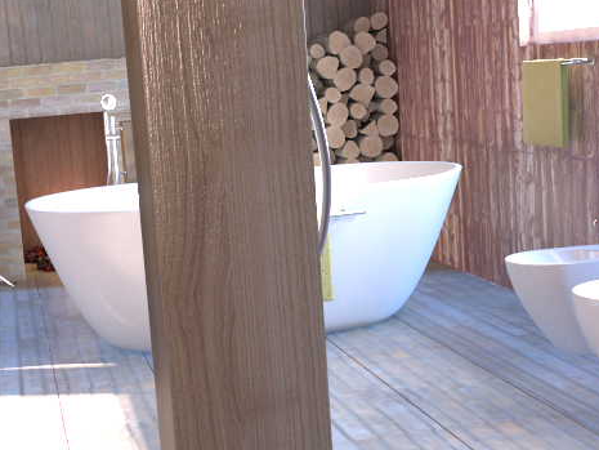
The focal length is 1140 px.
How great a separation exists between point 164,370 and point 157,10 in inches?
22.7

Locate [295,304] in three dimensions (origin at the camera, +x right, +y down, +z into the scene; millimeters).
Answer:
(-7, 127, 1820)

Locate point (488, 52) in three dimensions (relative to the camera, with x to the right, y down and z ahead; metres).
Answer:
(0.91, -0.84, 5.70)

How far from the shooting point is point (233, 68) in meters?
1.75

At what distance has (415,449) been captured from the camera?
11.4ft

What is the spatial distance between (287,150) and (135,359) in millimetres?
3120

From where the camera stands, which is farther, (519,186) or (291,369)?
(519,186)

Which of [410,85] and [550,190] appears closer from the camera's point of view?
[550,190]

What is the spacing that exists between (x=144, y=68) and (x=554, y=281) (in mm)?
2871

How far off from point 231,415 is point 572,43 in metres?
3.45

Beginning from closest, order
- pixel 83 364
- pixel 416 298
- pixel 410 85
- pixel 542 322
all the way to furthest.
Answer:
1. pixel 542 322
2. pixel 83 364
3. pixel 416 298
4. pixel 410 85

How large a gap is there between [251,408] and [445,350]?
9.43 ft

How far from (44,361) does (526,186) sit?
2.35m

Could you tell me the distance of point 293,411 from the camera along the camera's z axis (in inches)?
72.4

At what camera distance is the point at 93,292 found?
15.4 feet

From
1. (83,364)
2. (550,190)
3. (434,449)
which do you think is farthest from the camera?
(550,190)

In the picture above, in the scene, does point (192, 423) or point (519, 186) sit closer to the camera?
point (192, 423)

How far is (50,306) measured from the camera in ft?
19.7

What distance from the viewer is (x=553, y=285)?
4.31 metres

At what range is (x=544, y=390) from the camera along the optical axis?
400 centimetres

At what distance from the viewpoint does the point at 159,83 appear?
5.66 ft

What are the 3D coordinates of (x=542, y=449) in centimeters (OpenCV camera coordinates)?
(71, 66, 342)

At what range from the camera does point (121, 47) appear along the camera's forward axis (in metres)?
7.07
